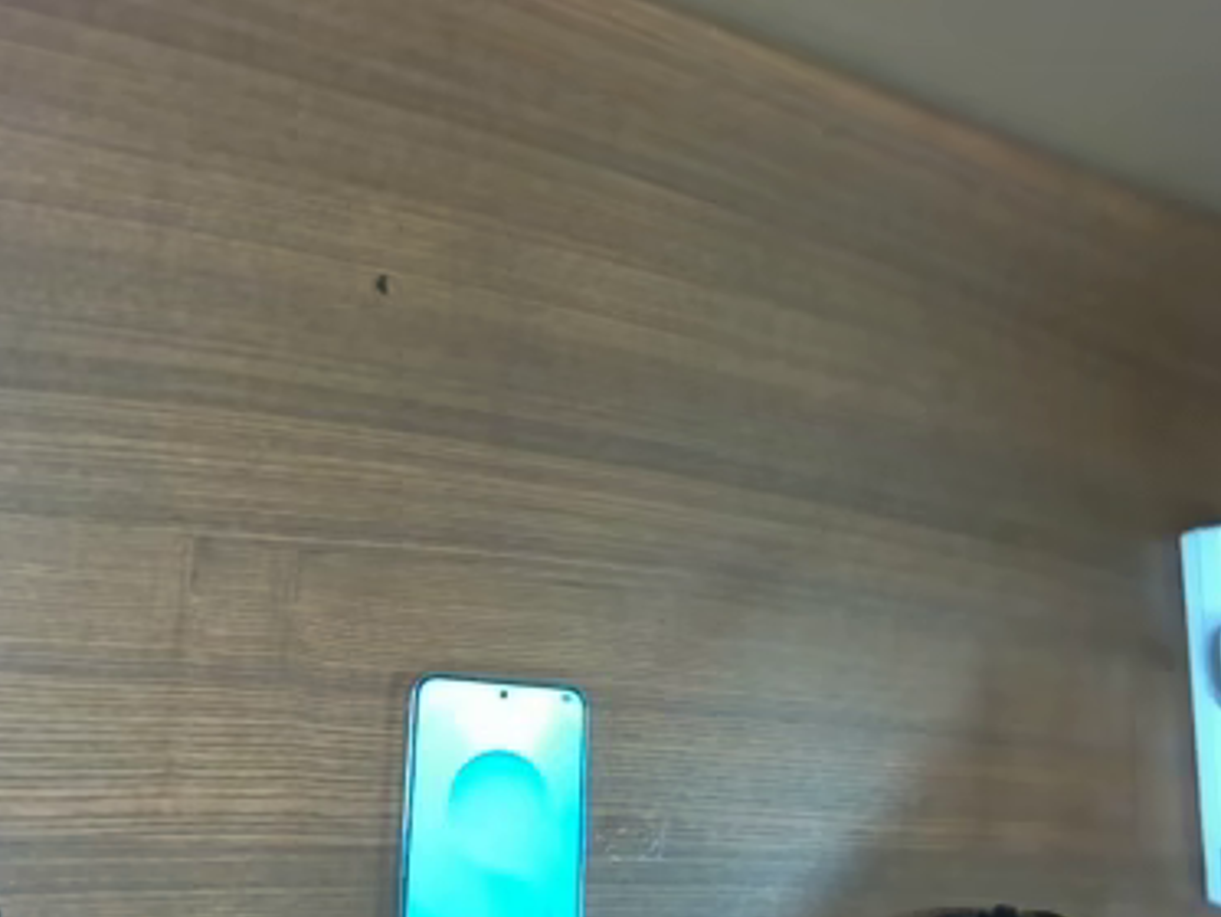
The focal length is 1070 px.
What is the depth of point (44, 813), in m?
0.33
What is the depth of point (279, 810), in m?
0.36
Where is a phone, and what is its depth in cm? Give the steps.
Location: (495, 738)
Endpoints: (402, 886), (582, 894)
Span in the image = √((582 - 402)² + (894 - 886)²) = 180 px
Actual span ≈ 6.8 cm
Depth = focal length · actual span / span in the image = 1070 · 6.8 / 180 = 40.4 cm
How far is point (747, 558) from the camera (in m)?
0.46
